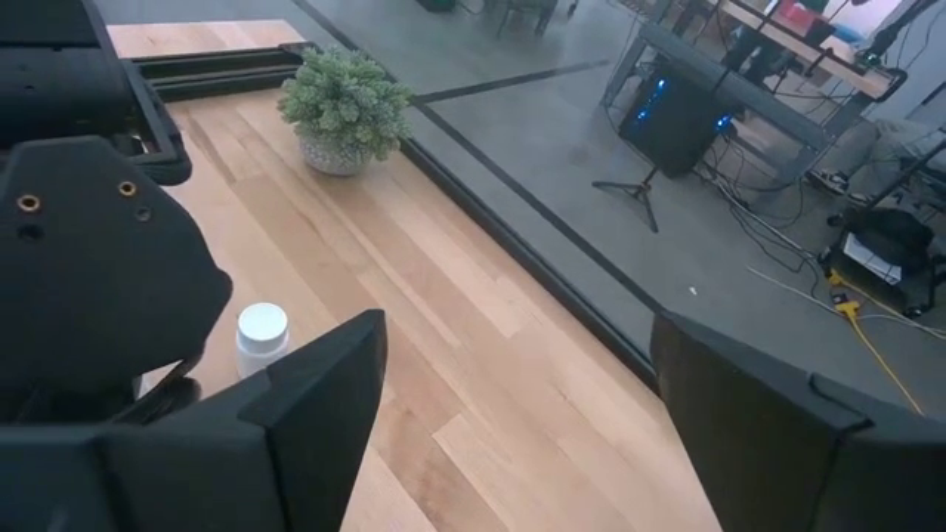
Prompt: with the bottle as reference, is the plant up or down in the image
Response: Up.

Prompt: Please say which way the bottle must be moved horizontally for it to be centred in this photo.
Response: Right.

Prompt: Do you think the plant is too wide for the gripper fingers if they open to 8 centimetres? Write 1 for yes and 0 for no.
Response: 1

